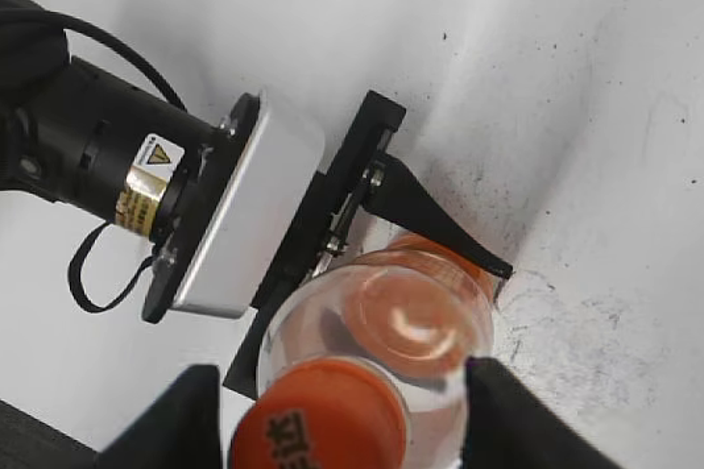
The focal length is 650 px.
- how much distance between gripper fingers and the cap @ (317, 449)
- 2.4cm
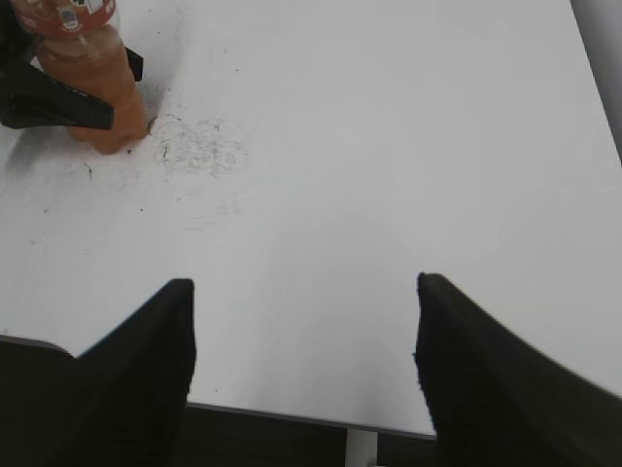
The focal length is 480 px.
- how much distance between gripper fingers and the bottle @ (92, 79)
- 27.0cm
